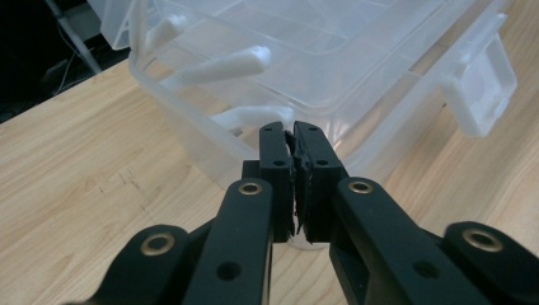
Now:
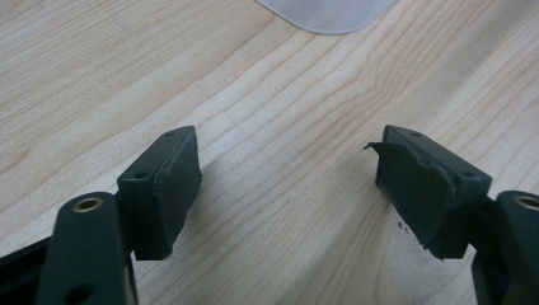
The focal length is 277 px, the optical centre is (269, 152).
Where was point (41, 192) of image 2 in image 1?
out of view
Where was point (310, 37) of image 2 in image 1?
[298, 252]
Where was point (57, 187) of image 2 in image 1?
out of view
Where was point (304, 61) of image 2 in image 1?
[294, 275]
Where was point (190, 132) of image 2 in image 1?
on the gripper
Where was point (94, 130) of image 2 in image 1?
out of view
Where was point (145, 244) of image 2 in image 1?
on the gripper
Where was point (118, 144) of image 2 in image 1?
out of view
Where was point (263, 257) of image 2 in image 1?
out of view
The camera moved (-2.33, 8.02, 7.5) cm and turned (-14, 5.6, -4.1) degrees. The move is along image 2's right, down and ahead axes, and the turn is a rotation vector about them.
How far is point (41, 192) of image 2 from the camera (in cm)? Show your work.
Match in image 1: out of view, so can't triangulate
Estimated depth ≈ 10.5 cm
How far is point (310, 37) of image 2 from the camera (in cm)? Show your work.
Match in image 1: (298, 252)
Lens distortion: small
Corrected for the turn = (298, 252) rotated by (14, -5.6, 4.1) degrees = (265, 181)
Shift in y = 181 − 37 = 144 px
Pixels from centre = 181 − 152 = 29 px
Depth = (focal length × move down − pixels from centre × move ahead) / shift = (277 × 8.02 − 29 × 7.5) / 144 = (2221.54 − 217.5) / 144 = 2004.04 / 144 = 13.9 cm
